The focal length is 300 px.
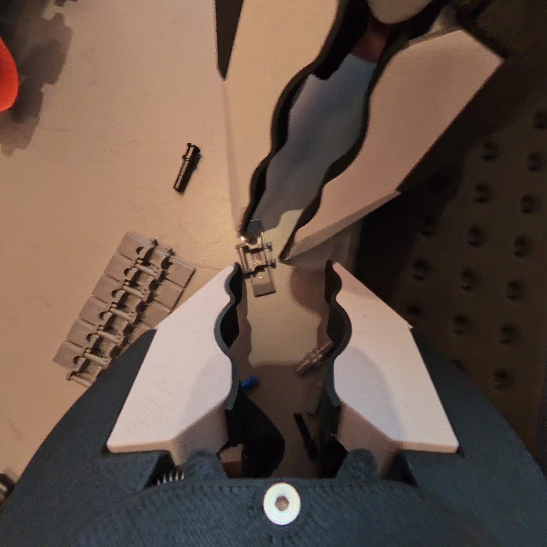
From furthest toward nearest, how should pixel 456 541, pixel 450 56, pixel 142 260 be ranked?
pixel 142 260, pixel 450 56, pixel 456 541

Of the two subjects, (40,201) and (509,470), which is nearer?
(509,470)

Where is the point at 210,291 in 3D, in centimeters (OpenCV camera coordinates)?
(-2.3, 0.7, 11.1)

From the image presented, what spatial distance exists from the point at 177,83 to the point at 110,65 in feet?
0.114

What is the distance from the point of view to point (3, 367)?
147mm

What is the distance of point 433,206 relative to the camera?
0.466 feet

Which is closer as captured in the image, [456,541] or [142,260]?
[456,541]

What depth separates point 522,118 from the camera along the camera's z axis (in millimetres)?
148

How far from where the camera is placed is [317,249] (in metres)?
0.158

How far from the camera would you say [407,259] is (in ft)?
0.457

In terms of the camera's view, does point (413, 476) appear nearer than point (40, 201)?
Yes

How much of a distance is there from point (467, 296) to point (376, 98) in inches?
3.89

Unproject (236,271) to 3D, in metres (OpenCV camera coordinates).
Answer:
(-0.015, 0.000, 0.126)

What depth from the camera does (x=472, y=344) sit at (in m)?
0.134

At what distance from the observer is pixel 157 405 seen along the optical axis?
68 millimetres

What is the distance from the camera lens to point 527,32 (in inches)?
2.84

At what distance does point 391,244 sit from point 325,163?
58 millimetres

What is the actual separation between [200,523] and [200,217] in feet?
0.445

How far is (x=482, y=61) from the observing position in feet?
0.256

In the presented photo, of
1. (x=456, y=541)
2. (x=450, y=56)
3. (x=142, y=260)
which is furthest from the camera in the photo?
(x=142, y=260)

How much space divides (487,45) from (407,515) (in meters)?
0.105

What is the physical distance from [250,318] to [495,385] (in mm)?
121

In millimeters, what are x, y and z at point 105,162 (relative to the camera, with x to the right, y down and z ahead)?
(-85, -55, 161)
